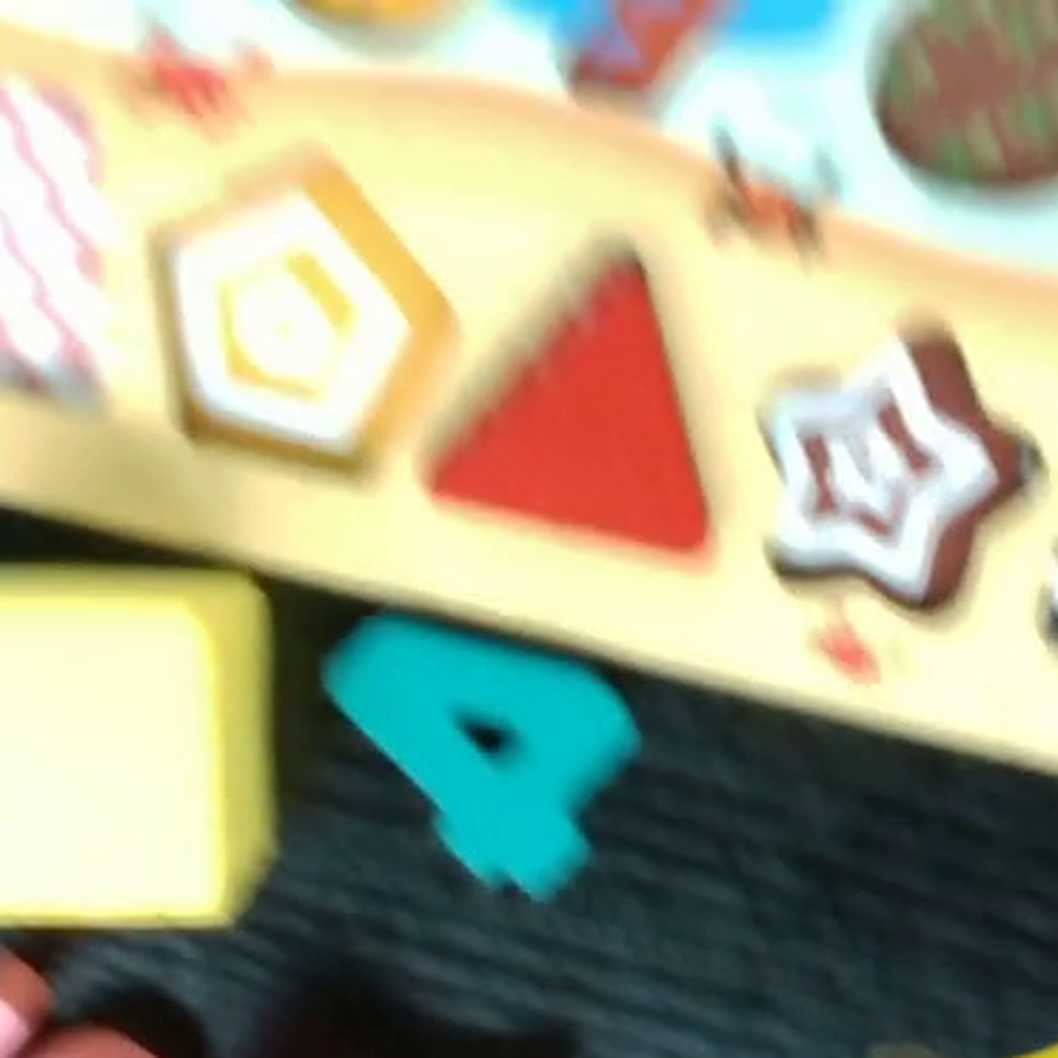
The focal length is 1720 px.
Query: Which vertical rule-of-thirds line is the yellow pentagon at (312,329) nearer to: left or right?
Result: left
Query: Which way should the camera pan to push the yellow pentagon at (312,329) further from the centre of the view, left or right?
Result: right
